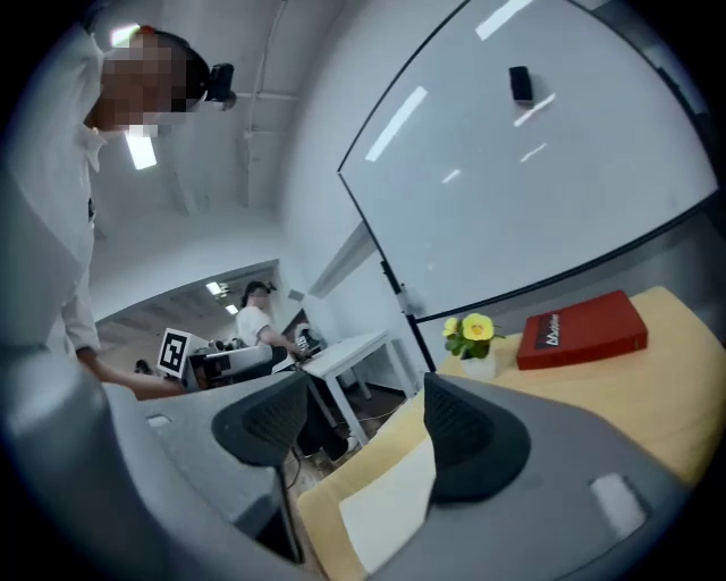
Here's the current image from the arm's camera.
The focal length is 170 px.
depth order point column 225, row 203 vs point column 401, row 371 - farther ... Point column 225, row 203.
depth order point column 280, row 230 vs point column 393, row 201 - farther ... Point column 280, row 230.
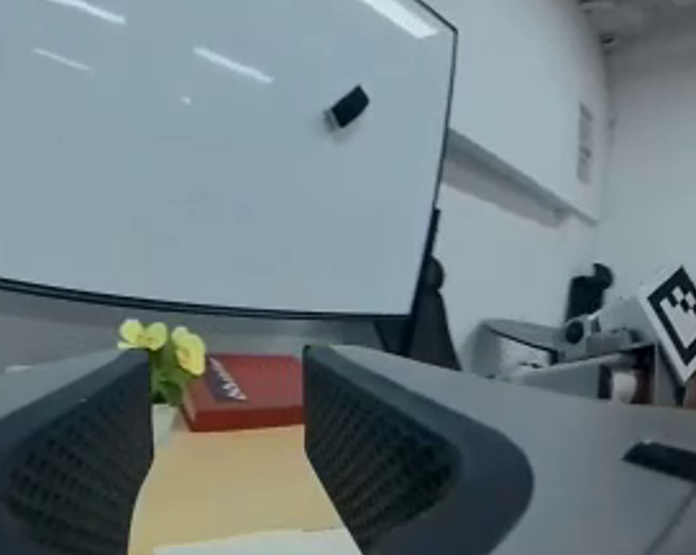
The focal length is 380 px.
depth order point column 90, row 103 vs point column 254, row 262 - farther ... Point column 254, row 262.
depth order point column 584, row 254 vs point column 188, row 172 - farther ... Point column 584, row 254.
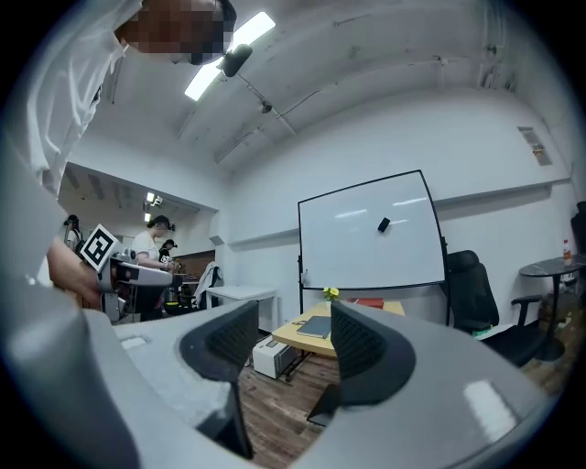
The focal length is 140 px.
depth order the notebook located at column 318, row 327 vs point column 181, row 221 - farther ... Point column 181, row 221.
depth order point column 278, row 249 vs point column 374, row 231 - farther ... Point column 278, row 249.
